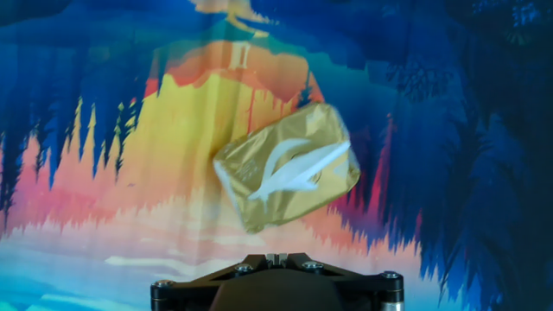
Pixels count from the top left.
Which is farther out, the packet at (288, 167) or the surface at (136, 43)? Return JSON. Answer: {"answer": "surface at (136, 43)"}
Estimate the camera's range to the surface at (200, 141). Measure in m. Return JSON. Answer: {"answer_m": 0.42}
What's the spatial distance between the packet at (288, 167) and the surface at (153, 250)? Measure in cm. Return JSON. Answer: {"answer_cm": 19}
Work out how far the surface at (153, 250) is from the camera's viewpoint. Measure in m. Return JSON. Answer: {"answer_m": 0.43}
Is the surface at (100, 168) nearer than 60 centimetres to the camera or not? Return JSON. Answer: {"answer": true}
